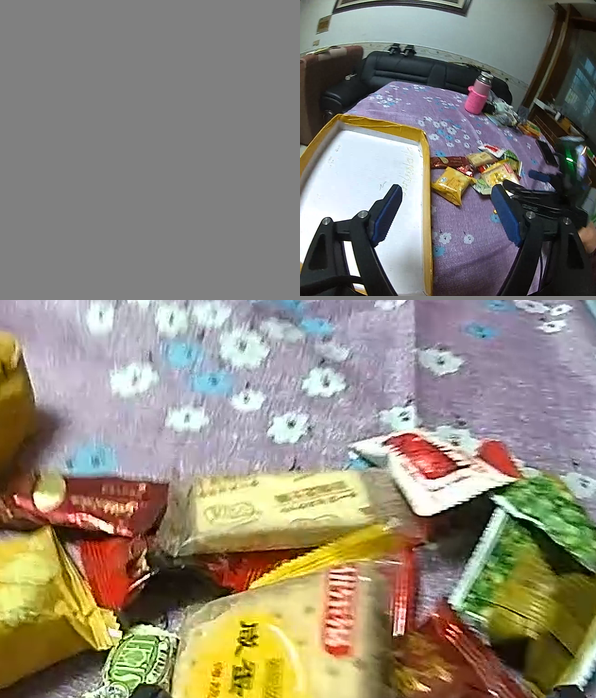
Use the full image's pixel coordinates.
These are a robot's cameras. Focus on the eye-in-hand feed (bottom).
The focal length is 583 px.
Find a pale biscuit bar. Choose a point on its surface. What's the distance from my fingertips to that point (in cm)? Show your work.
Where the fingertips would meet: at (362, 697), depth ≈ 12.9 cm
Pale biscuit bar: at (271, 506), depth ≈ 20.4 cm
Ahead = object depth - fingertip depth = 20.4 - 12.9 = 7.5 cm
Right of the fingertips ≈ -3.2 cm
Down from the fingertips ≈ -4.7 cm
Straight-line distance = √(ahead² + right² + down²) = √(7.5² + (-3.2)² + (-4.7)²) = 9.4 cm
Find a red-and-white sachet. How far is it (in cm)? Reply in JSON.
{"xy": [441, 468], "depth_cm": 21.7}
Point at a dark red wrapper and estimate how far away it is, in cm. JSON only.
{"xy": [82, 501], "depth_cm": 20.3}
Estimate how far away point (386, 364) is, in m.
0.299
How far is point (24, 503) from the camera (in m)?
0.203
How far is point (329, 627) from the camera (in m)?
0.141
